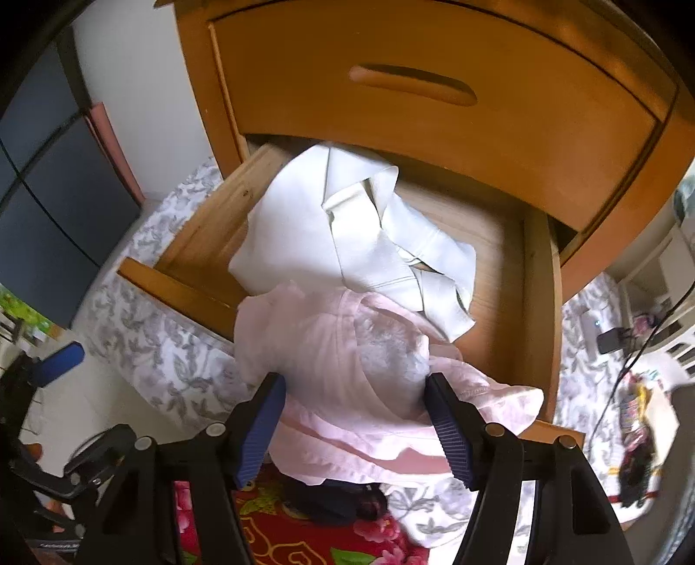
Operator: Check whether the distance from the camera to the spot at pixel (305,176) exceeds 20 inches. (Y/N)
Robot: N
Operator: Check whether the distance from the camera to the spot at pixel (415,364) exceeds 7 inches. (Y/N)
Robot: N
Operator: Check whether the distance from the camera to the spot at pixel (218,387) exceeds 11 inches. (Y/N)
Robot: Y
Operator: Check whether the distance from the camera to the spot at pixel (313,351) exceeds 9 inches. (Y/N)
Robot: N
Operator: Check whether the distance from the camera to the spot at pixel (260,156) exceeds 20 inches. (Y/N)
Robot: N
Operator: Check whether the distance from the camera to the spot at pixel (181,230) exceeds 4.6 inches. (Y/N)
Robot: Y
Operator: What distance is the spot at pixel (554,446) from the camera at, in inches?
Robot: 2.4 inches
